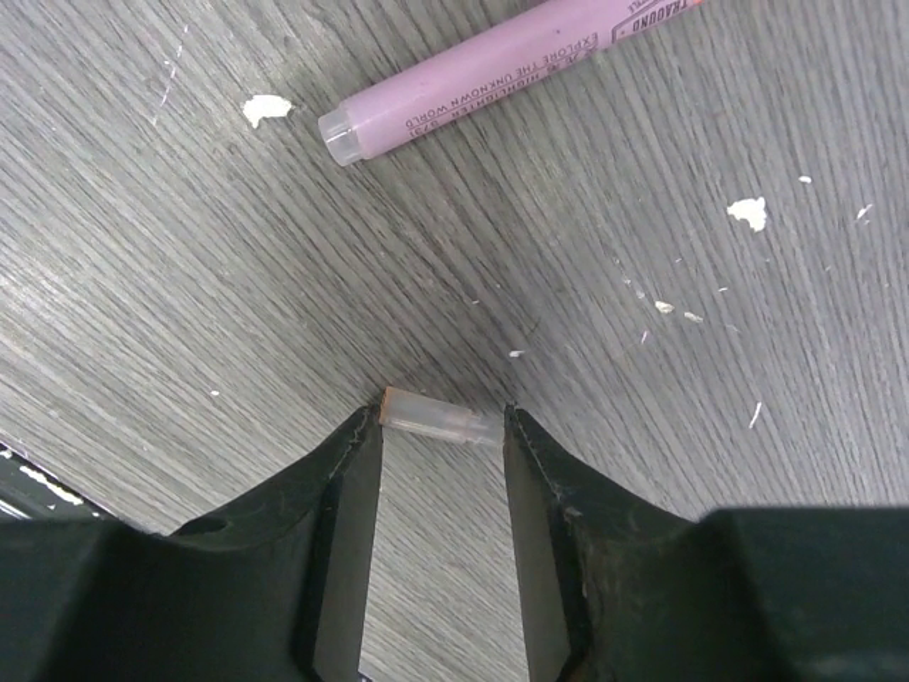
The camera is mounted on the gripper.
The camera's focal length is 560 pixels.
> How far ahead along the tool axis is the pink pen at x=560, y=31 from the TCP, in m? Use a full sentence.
Along the tool axis, the pink pen at x=560, y=31 sits beyond the tool tip by 0.018 m.
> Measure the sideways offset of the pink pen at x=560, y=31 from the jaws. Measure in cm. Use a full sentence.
The TCP must translate sideways to align with the pink pen at x=560, y=31, by 2.1 cm right.
